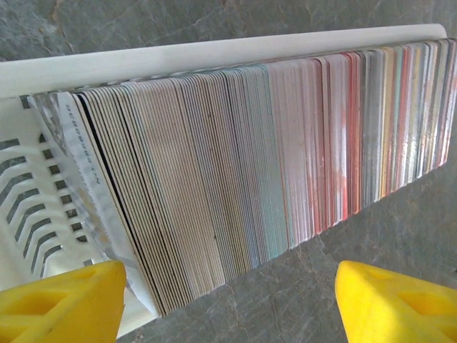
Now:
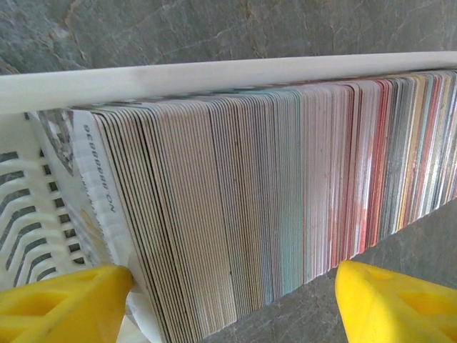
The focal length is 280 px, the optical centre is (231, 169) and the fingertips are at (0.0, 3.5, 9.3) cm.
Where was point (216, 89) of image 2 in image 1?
[191, 69]
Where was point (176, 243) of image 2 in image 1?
[159, 208]
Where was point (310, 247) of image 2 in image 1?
[292, 213]
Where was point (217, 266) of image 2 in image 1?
[201, 231]
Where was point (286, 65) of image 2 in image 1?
[257, 43]
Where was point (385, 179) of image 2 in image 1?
[362, 148]
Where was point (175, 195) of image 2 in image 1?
[155, 164]
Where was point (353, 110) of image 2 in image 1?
[322, 82]
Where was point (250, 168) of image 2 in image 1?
[225, 137]
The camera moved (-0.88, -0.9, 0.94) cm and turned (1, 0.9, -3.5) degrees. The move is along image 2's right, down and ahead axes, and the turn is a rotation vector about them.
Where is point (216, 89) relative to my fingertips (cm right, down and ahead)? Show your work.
Same point in image 1: (191, 69)
Lens distortion: small
With the camera's turn undone = (191, 69) rotated by (-1, -0.9, 3.5) degrees = (193, 72)
Disparity in x = 193 - 216 = -23 px
Pixels from centre = 193 - 231 = -38 px
Depth = (focal length × move right - pixels from centre × move ahead) / disparity = (280 × (-0.88) - (-38) × 0.94) / (-23) = (-246.4 - (-35.72)) / (-23) = -210.68 / (-23) = 9.2 cm
Right of the camera = (x - centre x) × depth / focal length = (216 - 231) × 9.2 / 280 = -0.5 cm
Down from the camera = (y - centre y) × depth / focal length = (89 - 169) × 9.2 / 280 = -2.6 cm
From the fingertips = (right, down, depth) - fingertips = (-0.5, -2.6, 9.2) - (0.0, 3.5, 9.3) = (-0.5, -6.1, -0.1) cm
Is that point where the fingertips would close? no
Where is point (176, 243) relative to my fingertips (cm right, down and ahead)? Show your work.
Same point in image 1: (159, 208)
Lens distortion: small
With the camera's turn undone = (159, 208) rotated by (-1, -0.9, 3.5) degrees = (152, 209)
Disparity in y = 209 - 243 = -34 px
Pixels from centre = 209 - 169 = 40 px
Depth = (focal length × move down - pixels from centre × move ahead) / disparity = (280 × (-0.9) - 40 × 0.94) / (-34) = (-252 - 37.6) / (-34) = -289.6 / (-34) = 8.5 cm
Right of the camera = (x - centre x) × depth / focal length = (176 - 231) × 8.5 / 280 = -1.7 cm
Down from the camera = (y - centre y) × depth / focal length = (243 - 169) × 8.5 / 280 = 2.2 cm
From the fingertips = (right, down, depth) - fingertips = (-1.7, 2.2, 8.5) - (0.0, 3.5, 9.3) = (-1.7, -1.3, -0.8) cm
Is that point where the fingertips would close? maybe
